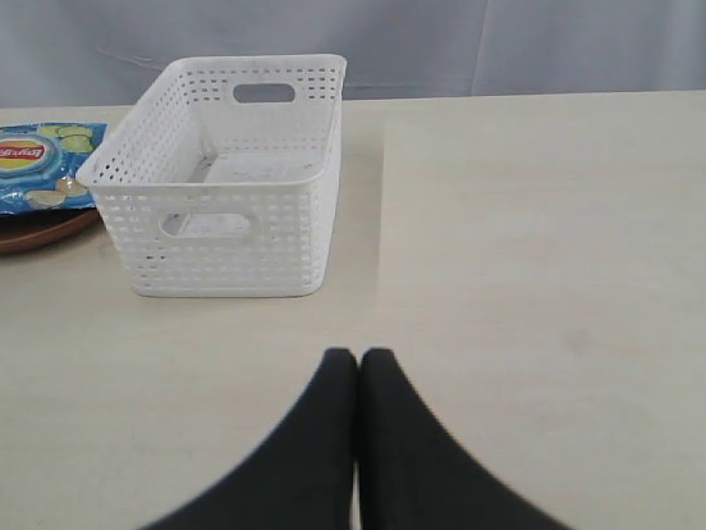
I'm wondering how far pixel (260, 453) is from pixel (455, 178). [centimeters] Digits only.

46.0

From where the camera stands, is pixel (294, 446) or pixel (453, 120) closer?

pixel (294, 446)

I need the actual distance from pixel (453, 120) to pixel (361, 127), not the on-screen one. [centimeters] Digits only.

8.9

